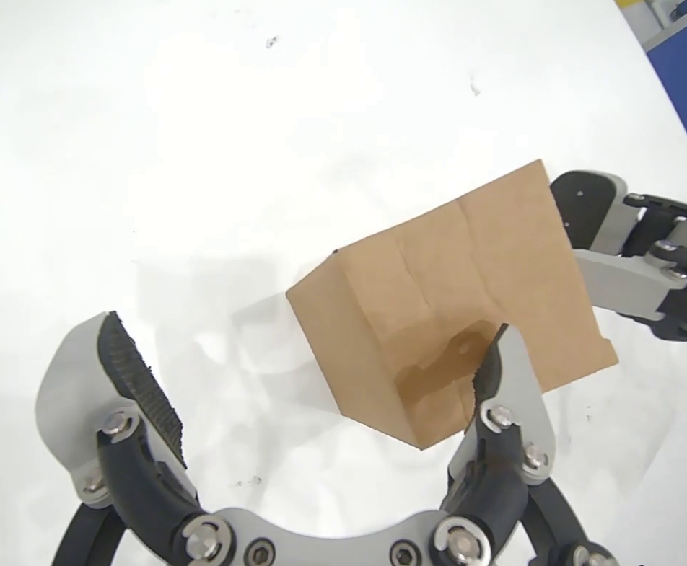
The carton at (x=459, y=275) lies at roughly 11.9 centimetres from the camera.
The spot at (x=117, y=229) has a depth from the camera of 17.1 centimetres.
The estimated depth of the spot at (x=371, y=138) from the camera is 24.2 centimetres.
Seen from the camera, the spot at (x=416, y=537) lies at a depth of 5.6 centimetres.
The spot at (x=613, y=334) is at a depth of 29.8 centimetres.
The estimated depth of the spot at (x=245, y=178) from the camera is 20.3 centimetres.
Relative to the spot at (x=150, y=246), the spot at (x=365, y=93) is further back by 7.2 centimetres.
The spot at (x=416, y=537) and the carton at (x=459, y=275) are 8.3 centimetres apart.
